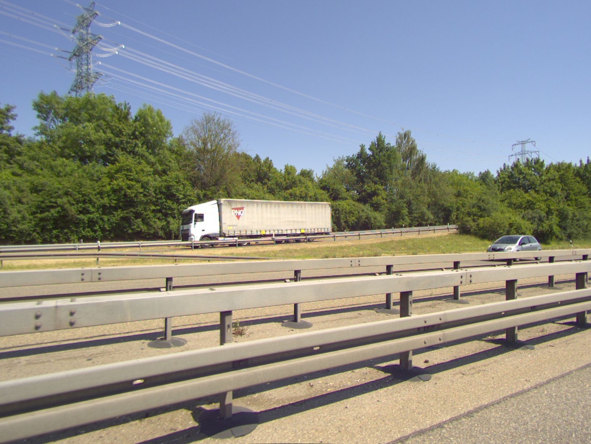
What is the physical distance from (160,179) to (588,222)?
6532 centimetres

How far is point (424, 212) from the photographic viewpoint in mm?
68348

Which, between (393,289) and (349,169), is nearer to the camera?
(393,289)

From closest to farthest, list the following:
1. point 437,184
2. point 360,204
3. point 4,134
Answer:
point 4,134 → point 360,204 → point 437,184

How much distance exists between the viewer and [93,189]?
34.1 metres

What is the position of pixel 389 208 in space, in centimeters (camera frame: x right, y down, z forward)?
(1625, -228, 6325)

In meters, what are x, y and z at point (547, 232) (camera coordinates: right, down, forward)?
(34.32, 1.32, 49.65)

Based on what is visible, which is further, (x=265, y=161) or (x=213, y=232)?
(x=265, y=161)

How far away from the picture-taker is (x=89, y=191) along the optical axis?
32963 millimetres

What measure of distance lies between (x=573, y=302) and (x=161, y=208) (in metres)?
37.2

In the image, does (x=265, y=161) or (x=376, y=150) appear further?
(x=376, y=150)

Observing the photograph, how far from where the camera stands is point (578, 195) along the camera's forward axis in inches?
2301

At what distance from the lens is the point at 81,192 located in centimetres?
3304

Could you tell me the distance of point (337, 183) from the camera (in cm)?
5977

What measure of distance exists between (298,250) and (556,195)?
4608 cm

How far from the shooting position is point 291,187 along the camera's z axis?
49.3 meters

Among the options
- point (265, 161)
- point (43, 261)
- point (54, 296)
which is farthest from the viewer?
point (265, 161)

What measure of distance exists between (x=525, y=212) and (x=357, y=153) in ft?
89.4

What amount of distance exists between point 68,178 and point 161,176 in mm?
11055

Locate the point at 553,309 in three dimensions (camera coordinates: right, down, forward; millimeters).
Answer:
(3375, 1097, 4776)

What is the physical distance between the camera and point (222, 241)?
100 ft

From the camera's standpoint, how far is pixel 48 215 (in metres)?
31.4

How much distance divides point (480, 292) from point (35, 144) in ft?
132
